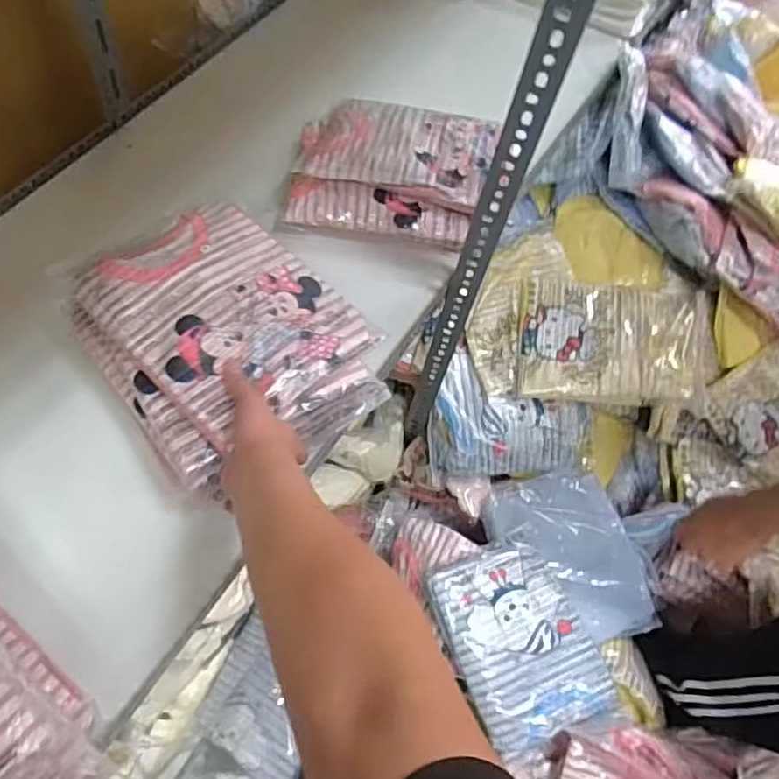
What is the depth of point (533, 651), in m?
0.94
